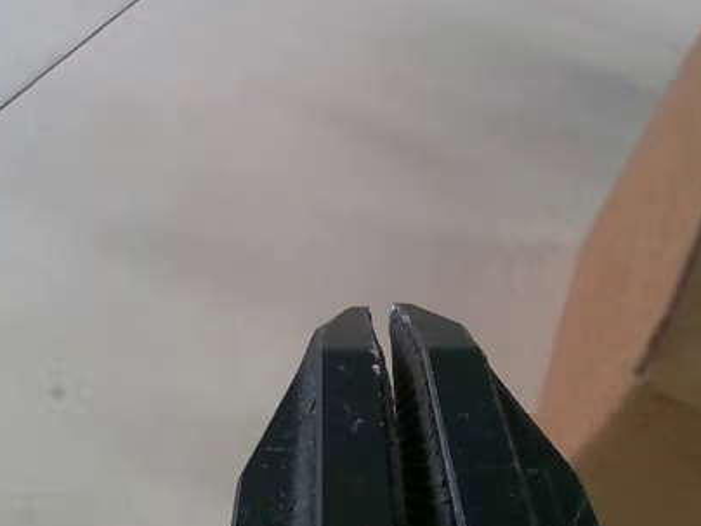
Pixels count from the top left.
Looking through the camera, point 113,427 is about 14.5 cm away.
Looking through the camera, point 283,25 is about 24.9 cm away.
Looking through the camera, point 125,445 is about 14.3 cm away.
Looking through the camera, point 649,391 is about 10.2 cm away.
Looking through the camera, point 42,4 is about 23.1 cm away.
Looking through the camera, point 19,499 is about 13.1 cm away.
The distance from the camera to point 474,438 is 6.6 cm.
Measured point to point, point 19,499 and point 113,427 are 2.3 cm apart.
